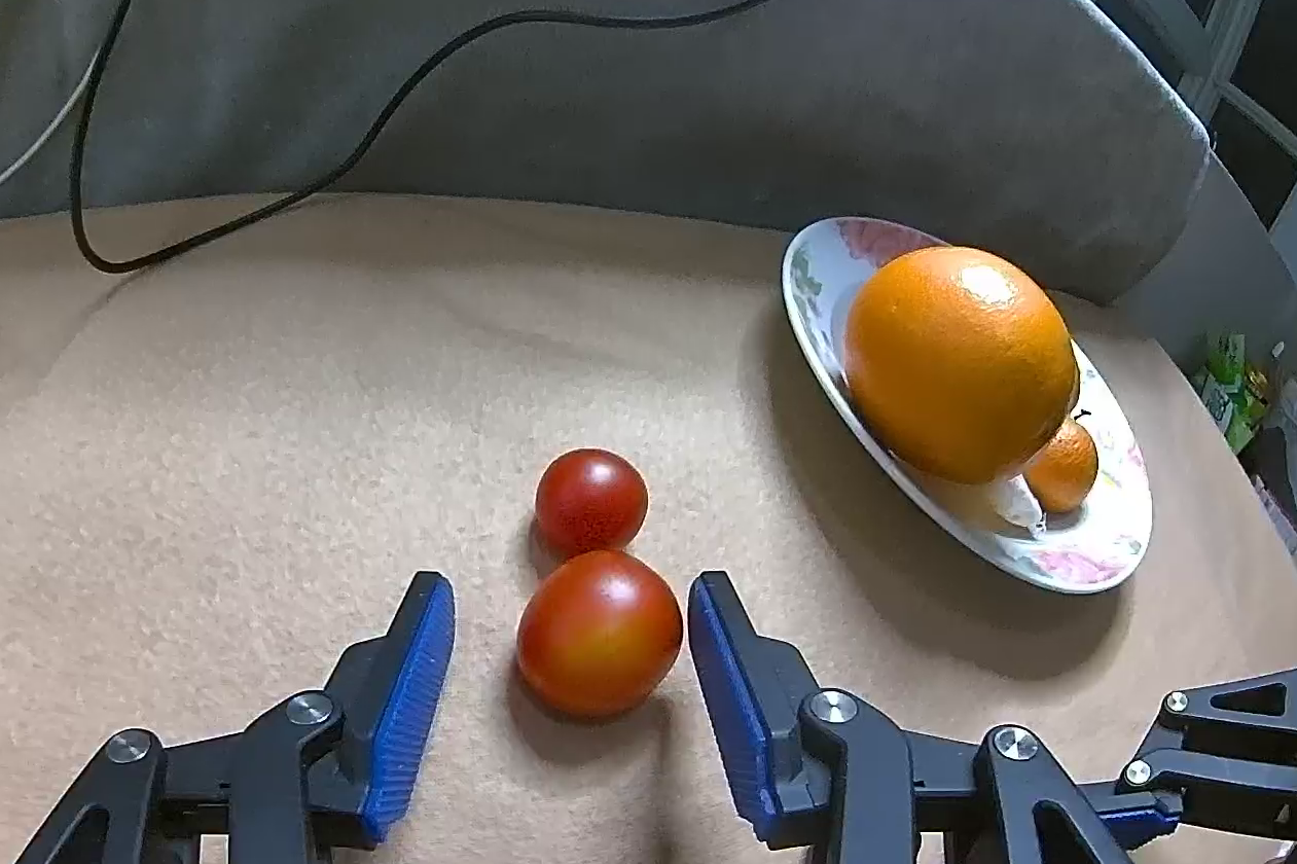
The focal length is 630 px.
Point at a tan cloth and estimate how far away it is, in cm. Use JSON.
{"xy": [61, 504], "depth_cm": 11.7}
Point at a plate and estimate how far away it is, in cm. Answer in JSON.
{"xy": [1089, 550], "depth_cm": 15.7}
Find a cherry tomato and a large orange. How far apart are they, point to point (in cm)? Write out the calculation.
Cherry tomato: pixel (598, 639), depth ~ 11.0 cm
Large orange: pixel (964, 374), depth ~ 12.7 cm
Gap across the image ~ 10.0 cm
Depth gap = 12.7 - 11.0 = 1.7 cm
Total distance = sqrt(gap across the image**2 + depth gap**2) = sqrt(10.0**2 + 1.7**2) = 10.1 cm
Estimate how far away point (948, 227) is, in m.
0.292
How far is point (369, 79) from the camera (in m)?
0.192
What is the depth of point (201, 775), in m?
0.064
